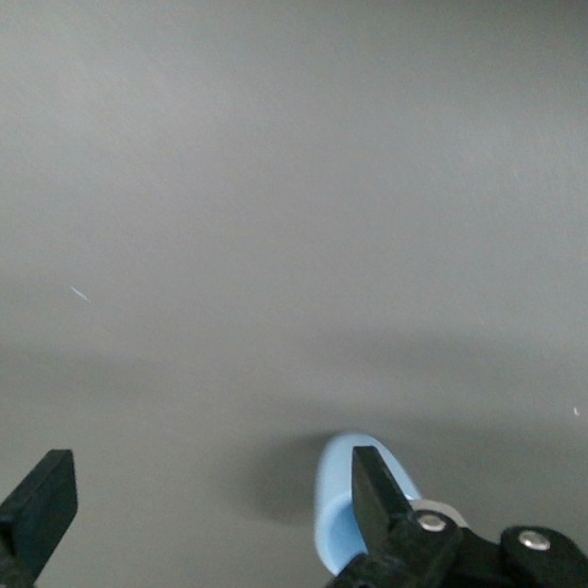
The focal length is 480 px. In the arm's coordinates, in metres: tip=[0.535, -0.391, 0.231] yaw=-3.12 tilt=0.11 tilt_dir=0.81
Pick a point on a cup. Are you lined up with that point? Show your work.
Cup: at (336, 515)
Going straight down, the gripper lands at: (254, 326)
Gap right in the image: about 0.060 m
Gap up in the image: about -0.120 m
Image right, in the arm's axes = (cos(yaw), sin(yaw)) = (cos(-3.12), sin(-3.12)) = (-1.000, -0.022)
Image up, in the arm's axes = (-sin(yaw), cos(yaw)) = (0.022, -1.000)
Move = gap right * image right + gap up * image up = 0.060 * (-1.000, -0.022) + (-0.120) * (0.022, -1.000) = (-0.063, 0.119) m
New position = tip + move = (0.535, -0.391) + (-0.063, 0.119) = (0.472, -0.272) m
Length of the move = sqrt((-0.063)^2 + 0.119^2) = 0.135 m
Lined up (within 0.02 m)? 0.135 >= 0.02, so no
